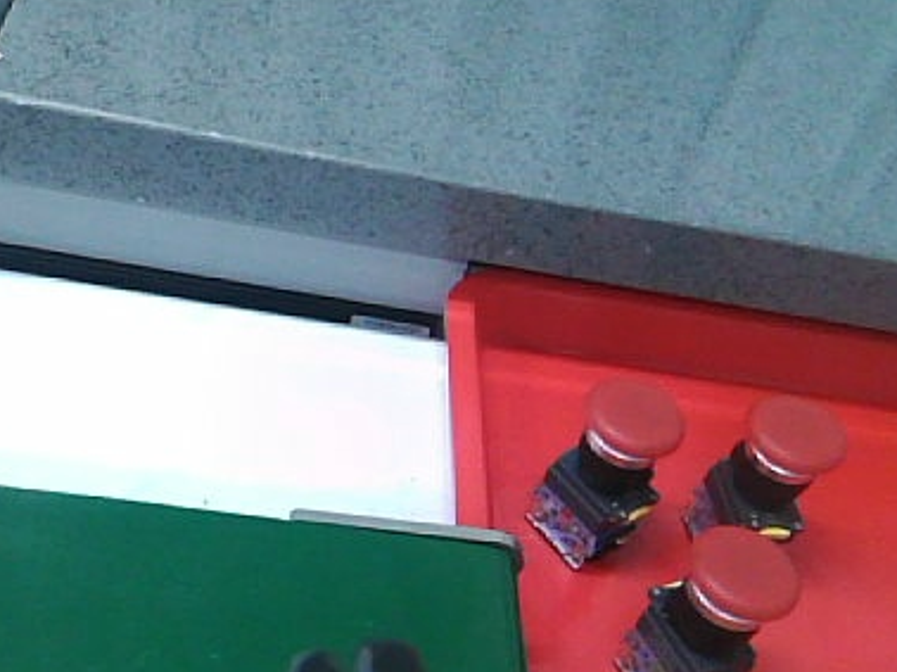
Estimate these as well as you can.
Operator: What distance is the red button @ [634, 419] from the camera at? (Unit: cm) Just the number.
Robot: 43
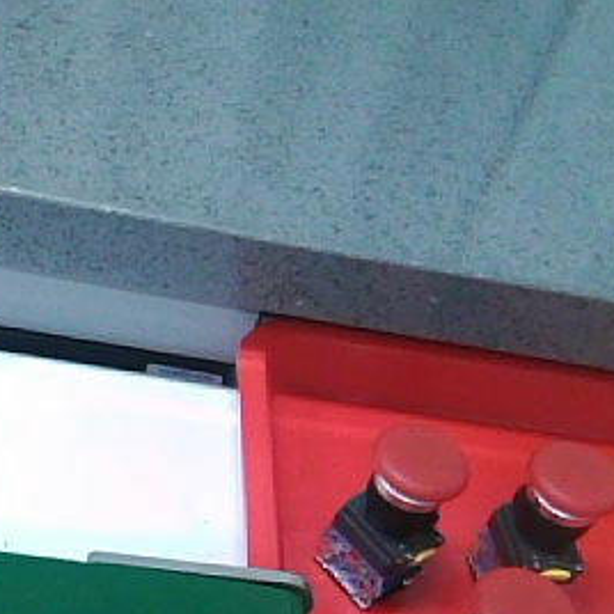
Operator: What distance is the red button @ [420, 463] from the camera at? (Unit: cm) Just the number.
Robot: 43
